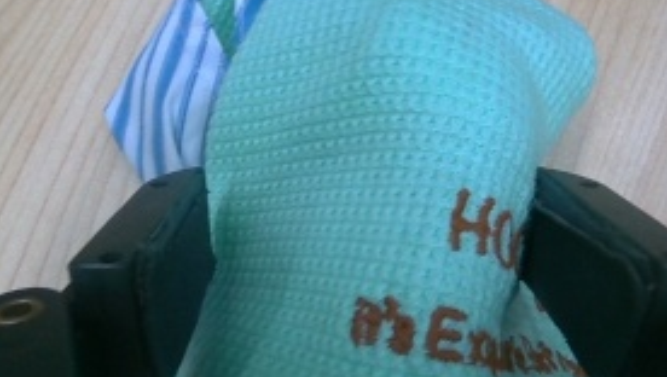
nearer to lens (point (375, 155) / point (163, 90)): Point (375, 155)
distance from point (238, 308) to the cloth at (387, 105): 44mm
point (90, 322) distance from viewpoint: 68mm
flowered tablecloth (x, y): Flowered tablecloth not found
